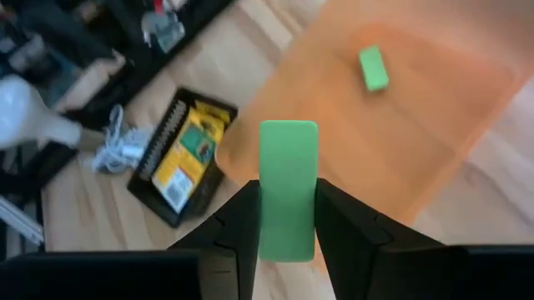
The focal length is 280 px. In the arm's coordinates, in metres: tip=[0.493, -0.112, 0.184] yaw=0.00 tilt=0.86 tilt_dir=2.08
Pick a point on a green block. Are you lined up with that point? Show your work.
Green block: pixel (287, 180)
Going straight down, the gripper lands at: (291, 195)
Offset right in the picture ≈ 0.002 m
Offset up in the picture ≈ 0.004 m
Picture right, in the arm's axes = (cos(yaw), sin(yaw)) = (cos(0.00), sin(0.00)) = (1.000, 0.000)
Picture up, in the arm's axes = (-sin(yaw), cos(yaw)) = (0.000, 1.000)
Move = offset right × picture right + offset up × picture up = 0.002 × (1.000, 0.000) + 0.004 × (0.000, 1.000) = (0.002, 0.004) m
New position = tip + move = (0.493, -0.112) + (0.002, 0.004) = (0.495, -0.108) m
Distance to move = √(0.002² + 0.004²) = 0.004 m
Lined up (within 0.02 m)? 0.004 < 0.02, so yes
